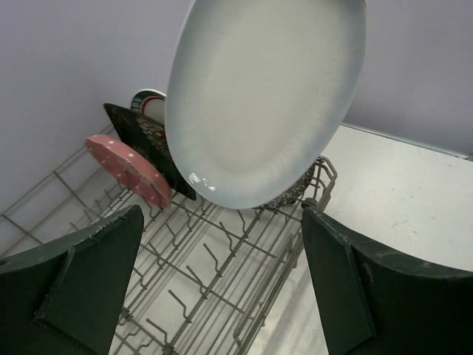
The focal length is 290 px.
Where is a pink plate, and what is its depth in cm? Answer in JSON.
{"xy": [126, 162], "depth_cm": 46.7}
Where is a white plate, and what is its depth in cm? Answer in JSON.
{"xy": [267, 70], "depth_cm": 31.4}
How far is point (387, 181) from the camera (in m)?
0.62
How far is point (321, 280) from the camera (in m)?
0.12
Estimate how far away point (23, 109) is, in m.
0.47
